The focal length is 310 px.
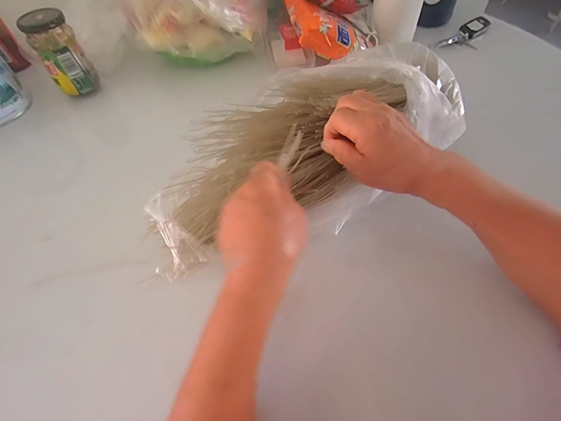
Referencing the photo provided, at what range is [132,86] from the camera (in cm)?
58.5

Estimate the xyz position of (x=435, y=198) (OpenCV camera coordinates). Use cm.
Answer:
(14.5, -1.2, 28.7)

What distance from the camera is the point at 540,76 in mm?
626

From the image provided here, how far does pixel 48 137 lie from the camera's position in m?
0.59

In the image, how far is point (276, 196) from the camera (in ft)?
0.79

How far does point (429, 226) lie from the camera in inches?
12.73

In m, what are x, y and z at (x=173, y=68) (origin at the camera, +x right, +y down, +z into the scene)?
(-0.199, -0.263, 0.570)

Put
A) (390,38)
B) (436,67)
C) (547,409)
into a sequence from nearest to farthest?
1. (547,409)
2. (436,67)
3. (390,38)

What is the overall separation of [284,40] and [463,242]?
463mm

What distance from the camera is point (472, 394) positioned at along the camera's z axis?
0.31 m

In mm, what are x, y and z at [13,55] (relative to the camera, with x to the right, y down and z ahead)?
(-520, -302, 596)

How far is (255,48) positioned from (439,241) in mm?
441

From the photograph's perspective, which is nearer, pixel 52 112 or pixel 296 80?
pixel 296 80

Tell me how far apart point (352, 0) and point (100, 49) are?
49.2cm

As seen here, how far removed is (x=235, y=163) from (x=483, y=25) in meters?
0.60

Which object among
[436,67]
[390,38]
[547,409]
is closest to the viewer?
[547,409]

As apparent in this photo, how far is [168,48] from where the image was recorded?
51.8cm

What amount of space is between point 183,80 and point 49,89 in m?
0.27

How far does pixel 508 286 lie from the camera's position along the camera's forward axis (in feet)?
0.98

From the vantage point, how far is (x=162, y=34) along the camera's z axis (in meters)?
0.51

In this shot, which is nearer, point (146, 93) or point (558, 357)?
point (558, 357)

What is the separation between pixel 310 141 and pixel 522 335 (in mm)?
288

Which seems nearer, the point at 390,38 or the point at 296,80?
the point at 296,80
